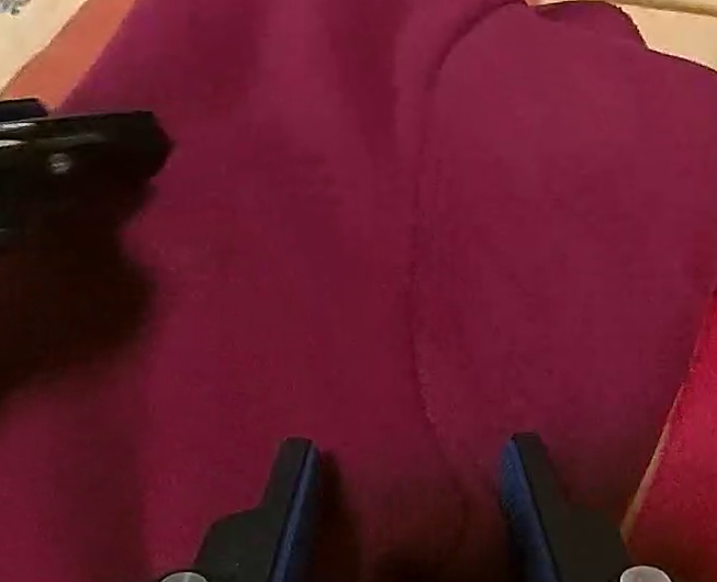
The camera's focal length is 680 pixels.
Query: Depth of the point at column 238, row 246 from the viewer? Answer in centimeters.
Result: 15.4 centimeters
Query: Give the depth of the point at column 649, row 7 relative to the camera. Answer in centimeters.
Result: 22.5 centimeters
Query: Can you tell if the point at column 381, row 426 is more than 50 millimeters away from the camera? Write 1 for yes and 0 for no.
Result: 1
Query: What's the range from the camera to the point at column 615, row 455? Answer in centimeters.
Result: 11.7 centimeters
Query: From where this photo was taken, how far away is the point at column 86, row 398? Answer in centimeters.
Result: 14.3 centimeters
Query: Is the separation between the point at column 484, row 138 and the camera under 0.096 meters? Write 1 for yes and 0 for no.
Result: 0
